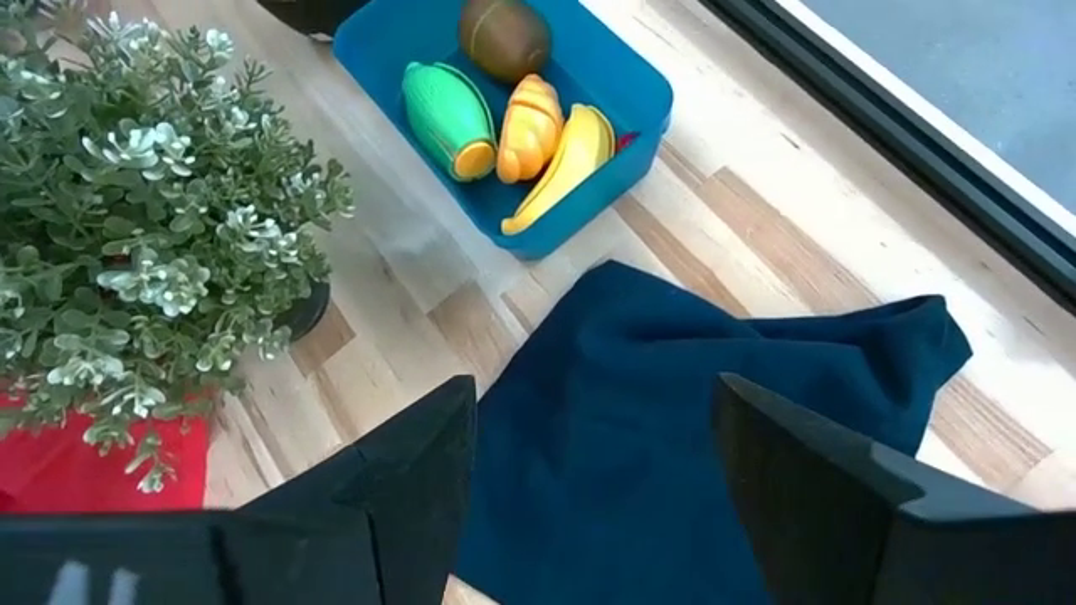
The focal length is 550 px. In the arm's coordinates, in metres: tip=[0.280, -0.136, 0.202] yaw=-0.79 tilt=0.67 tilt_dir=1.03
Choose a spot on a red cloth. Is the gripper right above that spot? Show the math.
Red cloth: pixel (58, 478)
Going straight down, the gripper lands at: (638, 439)
Error right in the image ~ -0.353 m
Error up in the image ~ -0.023 m
Image right, in the arm's axes = (cos(yaw), sin(yaw)) = (cos(-0.79), sin(-0.79)) = (0.704, -0.710)
Image up, in the arm's axes = (-sin(yaw), cos(yaw)) = (0.710, 0.704)
Move = error right * image right + error up * image up = -0.353 * (0.704, -0.710) + (-0.023) * (0.710, 0.704) = (-0.265, 0.234) m
Target = tip + move = (0.280, -0.136) + (-0.265, 0.234) = (0.015, 0.098) m
Length of the move = sqrt((-0.265)**2 + 0.234**2) = 0.354 m
Lined up (within 0.02 m)? 0.354 >= 0.02, so no
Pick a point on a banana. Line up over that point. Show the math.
Banana: pixel (589, 140)
Going straight down, the gripper lands at: (638, 439)
Error right in the image ~ -0.020 m
Error up in the image ~ 0.173 m
Image right, in the arm's axes = (cos(yaw), sin(yaw)) = (cos(-0.79), sin(-0.79)) = (0.704, -0.710)
Image up, in the arm's axes = (-sin(yaw), cos(yaw)) = (0.710, 0.704)
Move = error right * image right + error up * image up = -0.020 * (0.704, -0.710) + 0.173 * (0.710, 0.704) = (0.109, 0.136) m
Target = tip + move = (0.280, -0.136) + (0.109, 0.136) = (0.389, 0.000) m
Length of the move = sqrt(0.109**2 + 0.136**2) = 0.174 m
Lined up to begin with (within 0.02 m)? 0.174 >= 0.02, so no
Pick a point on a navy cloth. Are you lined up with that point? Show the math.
Navy cloth: pixel (602, 526)
Going straight down, the gripper lands at: (638, 439)
Error right in the image ~ -0.021 m
Error up in the image ~ -0.045 m
Image right, in the arm's axes = (cos(yaw), sin(yaw)) = (cos(-0.79), sin(-0.79)) = (0.704, -0.710)
Image up, in the arm's axes = (-sin(yaw), cos(yaw)) = (0.710, 0.704)
Move = error right * image right + error up * image up = -0.021 * (0.704, -0.710) + (-0.045) * (0.710, 0.704) = (-0.047, -0.017) m
Target = tip + move = (0.280, -0.136) + (-0.047, -0.017) = (0.233, -0.153) m
Length of the move = sqrt((-0.047)**2 + (-0.017)**2) = 0.050 m
Lined up (within 0.02 m)? 0.050 >= 0.02, so no
